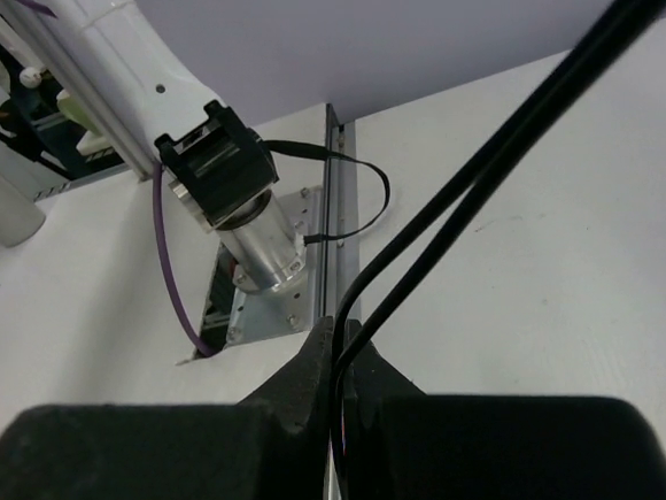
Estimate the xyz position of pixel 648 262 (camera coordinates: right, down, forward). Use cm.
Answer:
(23.2, 0.9, 32.5)

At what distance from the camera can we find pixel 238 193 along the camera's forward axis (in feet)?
1.182

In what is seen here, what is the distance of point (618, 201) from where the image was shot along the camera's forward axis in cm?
37.1

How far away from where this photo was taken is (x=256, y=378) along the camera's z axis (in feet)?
1.241

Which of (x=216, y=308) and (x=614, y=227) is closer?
(x=614, y=227)

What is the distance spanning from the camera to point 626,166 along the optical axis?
39.2 cm

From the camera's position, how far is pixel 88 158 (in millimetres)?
1036

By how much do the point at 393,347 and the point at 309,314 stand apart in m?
0.083

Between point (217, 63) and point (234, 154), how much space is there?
334mm

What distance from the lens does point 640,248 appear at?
33.5 centimetres

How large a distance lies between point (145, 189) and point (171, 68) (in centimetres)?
39.4

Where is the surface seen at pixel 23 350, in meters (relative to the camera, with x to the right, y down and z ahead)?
(-0.364, 0.118, 0.529)

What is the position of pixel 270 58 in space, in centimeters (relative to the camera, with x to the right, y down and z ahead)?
(-8.4, -25.6, 60.9)

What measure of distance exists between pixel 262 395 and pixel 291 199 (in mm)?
445

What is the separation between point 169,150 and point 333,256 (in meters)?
0.185

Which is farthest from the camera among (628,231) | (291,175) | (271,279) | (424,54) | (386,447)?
(424,54)

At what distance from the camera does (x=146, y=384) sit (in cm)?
42.3

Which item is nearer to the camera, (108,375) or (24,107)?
(108,375)

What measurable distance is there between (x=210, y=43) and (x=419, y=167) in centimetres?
33.0

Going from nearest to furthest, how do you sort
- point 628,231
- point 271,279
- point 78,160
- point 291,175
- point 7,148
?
point 628,231 → point 271,279 → point 291,175 → point 78,160 → point 7,148

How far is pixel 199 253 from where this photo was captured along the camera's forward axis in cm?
53.2

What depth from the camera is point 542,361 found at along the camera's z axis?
30.5cm

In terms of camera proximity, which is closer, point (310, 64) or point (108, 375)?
point (108, 375)
